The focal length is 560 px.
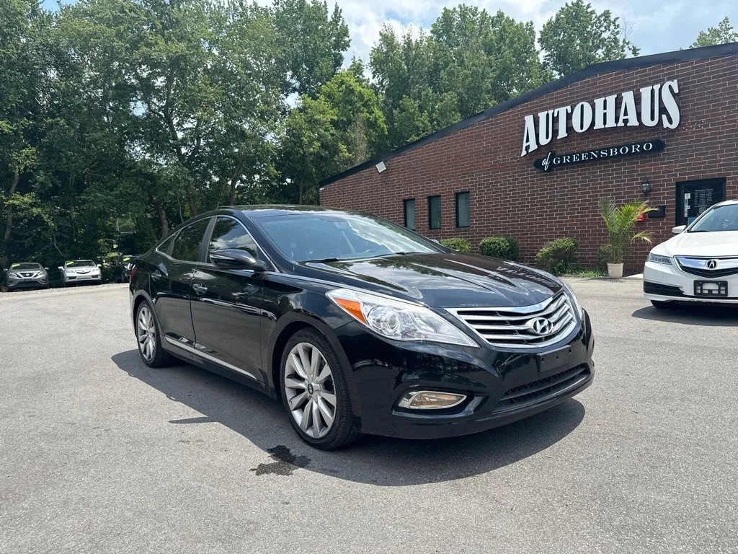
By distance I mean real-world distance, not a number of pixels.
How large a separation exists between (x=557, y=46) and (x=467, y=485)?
5938 cm

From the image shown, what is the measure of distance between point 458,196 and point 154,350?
15.3 m

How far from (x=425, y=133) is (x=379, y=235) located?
4376cm

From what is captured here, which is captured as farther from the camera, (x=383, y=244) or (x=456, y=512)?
(x=383, y=244)

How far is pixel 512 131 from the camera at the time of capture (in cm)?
1752

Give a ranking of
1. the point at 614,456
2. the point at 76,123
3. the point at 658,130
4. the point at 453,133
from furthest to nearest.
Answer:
the point at 76,123 → the point at 453,133 → the point at 658,130 → the point at 614,456

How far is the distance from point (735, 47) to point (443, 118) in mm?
34645

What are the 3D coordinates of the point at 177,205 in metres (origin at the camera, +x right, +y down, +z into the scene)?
(-13.39, -4.97, 39.22)

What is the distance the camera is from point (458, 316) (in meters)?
3.11

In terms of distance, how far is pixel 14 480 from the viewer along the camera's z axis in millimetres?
3227

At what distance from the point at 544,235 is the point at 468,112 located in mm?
34758

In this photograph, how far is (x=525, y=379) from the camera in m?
3.09

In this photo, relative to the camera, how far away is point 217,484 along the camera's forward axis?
10.0 ft

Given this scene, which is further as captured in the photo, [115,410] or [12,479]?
[115,410]

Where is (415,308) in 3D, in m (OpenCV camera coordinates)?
(0.26, 0.17, 3.12)

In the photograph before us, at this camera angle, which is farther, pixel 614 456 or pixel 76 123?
pixel 76 123

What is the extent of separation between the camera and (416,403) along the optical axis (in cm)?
303

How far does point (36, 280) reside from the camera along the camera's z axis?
2614 cm

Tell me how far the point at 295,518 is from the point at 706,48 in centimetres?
1509

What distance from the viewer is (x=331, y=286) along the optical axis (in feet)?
11.3

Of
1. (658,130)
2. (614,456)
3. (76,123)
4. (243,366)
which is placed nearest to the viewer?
(614,456)

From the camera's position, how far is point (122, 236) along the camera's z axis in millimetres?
37812

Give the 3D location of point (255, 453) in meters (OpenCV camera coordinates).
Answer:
(-0.70, 1.09, 3.46)
